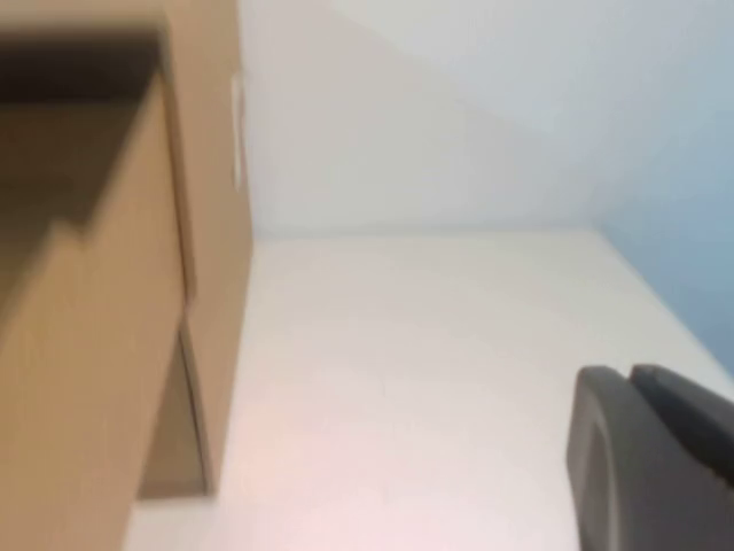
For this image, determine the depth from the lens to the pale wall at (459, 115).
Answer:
The pale wall at (459, 115) sits about 67.1 cm away.
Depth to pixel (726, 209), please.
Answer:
72.9 cm or so.
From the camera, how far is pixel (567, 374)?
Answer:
The depth is 50.7 cm.
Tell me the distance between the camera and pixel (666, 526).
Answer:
The depth is 6.2 cm.
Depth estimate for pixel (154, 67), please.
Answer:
About 29.5 cm from the camera.
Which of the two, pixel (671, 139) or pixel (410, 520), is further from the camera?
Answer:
Pixel (671, 139), I'd say.
